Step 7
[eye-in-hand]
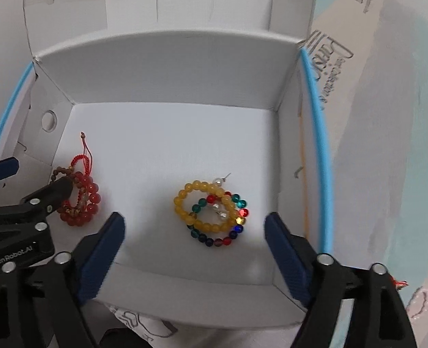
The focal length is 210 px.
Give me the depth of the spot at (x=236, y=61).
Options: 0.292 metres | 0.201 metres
0.201 metres

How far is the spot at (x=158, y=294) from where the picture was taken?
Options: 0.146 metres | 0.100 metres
0.146 metres

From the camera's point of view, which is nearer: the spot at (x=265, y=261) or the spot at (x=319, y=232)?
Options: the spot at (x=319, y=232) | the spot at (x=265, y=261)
the spot at (x=319, y=232)

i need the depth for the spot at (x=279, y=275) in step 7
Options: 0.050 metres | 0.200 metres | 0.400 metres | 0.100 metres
0.200 metres

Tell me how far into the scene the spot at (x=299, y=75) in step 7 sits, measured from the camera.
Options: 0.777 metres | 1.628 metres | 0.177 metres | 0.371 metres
0.177 metres

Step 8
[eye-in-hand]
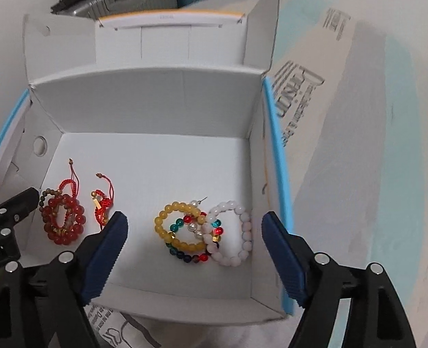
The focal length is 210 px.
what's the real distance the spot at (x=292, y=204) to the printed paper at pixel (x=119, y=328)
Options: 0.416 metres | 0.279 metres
0.279 metres

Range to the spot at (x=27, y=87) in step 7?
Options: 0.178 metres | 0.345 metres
0.178 metres

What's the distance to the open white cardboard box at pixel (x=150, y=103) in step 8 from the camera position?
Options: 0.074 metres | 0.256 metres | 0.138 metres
0.256 metres

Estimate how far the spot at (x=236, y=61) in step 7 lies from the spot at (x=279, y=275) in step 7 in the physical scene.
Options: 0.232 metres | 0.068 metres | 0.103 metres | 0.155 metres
0.232 metres

